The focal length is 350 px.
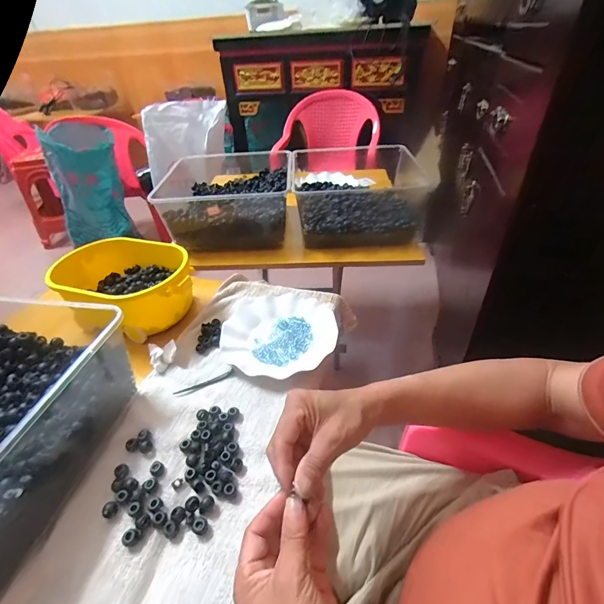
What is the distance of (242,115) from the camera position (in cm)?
180.1

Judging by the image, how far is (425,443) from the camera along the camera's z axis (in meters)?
0.46

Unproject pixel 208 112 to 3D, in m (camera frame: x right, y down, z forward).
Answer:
(-0.422, -0.853, 1.567)

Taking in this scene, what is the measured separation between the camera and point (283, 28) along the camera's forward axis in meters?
1.65

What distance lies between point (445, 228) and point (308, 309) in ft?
4.18

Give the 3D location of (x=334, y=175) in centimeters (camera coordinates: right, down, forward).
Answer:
(10.3, -39.8, 109.8)

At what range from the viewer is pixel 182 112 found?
1.50 meters

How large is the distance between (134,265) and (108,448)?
0.37 metres

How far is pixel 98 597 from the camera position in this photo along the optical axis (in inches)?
12.77

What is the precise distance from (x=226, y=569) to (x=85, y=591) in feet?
0.43

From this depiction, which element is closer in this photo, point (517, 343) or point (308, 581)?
point (308, 581)

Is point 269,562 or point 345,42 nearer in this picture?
point 269,562

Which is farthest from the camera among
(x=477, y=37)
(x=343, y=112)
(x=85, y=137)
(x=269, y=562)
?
(x=343, y=112)

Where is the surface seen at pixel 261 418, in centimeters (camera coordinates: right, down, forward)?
(-5.4, 15.6, 46.6)

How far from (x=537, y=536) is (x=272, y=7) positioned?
218.6 centimetres

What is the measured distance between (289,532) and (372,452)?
222 mm

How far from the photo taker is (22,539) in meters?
0.33

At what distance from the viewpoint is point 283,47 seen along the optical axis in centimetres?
150.0

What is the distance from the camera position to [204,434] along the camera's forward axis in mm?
440

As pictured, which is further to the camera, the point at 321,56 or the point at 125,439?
the point at 321,56

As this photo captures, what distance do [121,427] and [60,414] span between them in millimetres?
73

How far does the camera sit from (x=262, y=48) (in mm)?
1534

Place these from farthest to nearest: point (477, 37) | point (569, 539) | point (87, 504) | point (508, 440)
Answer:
point (477, 37), point (508, 440), point (87, 504), point (569, 539)
